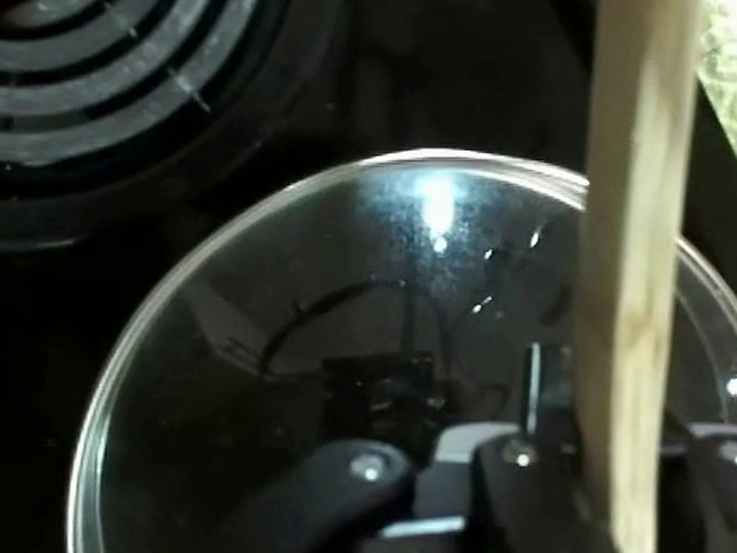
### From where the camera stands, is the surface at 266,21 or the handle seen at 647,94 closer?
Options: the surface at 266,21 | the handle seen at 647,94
the handle seen at 647,94

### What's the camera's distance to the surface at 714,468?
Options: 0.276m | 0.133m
0.133m

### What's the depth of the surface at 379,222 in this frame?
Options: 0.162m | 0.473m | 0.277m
0.277m

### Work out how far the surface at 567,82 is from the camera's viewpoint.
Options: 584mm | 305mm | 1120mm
305mm

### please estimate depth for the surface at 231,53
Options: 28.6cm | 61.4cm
28.6cm

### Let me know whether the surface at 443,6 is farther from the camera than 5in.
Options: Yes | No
Yes

